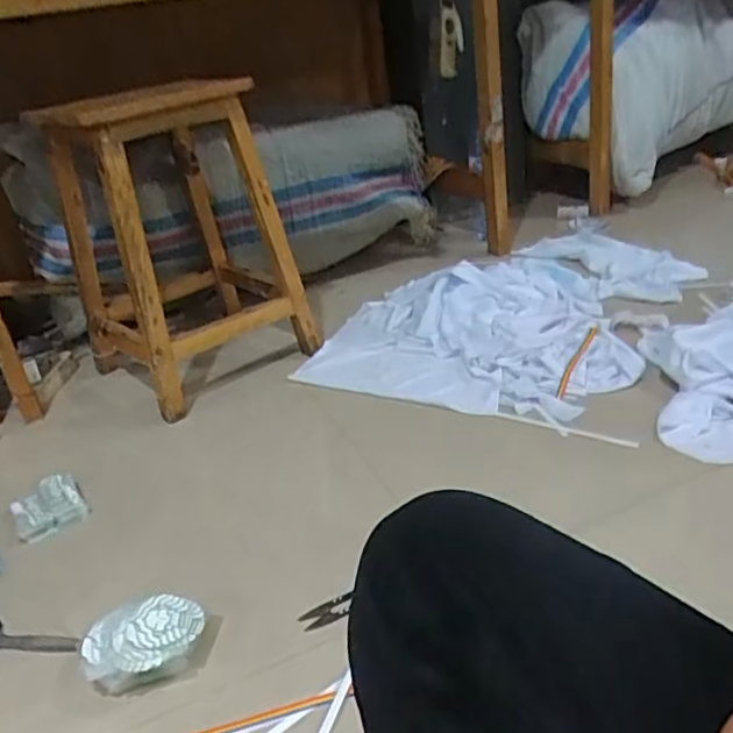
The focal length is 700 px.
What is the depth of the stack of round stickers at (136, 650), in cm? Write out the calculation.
Edge pixels: (82, 665), (207, 616)
Physical size: about 14.2 cm
Apparent size = sqrt((207 - 82)^2 + (665 - 616)^2) = 134 px
Depth = focal length * physical size / apparent size = 700 * 14.2 / 134 = 74.2 cm
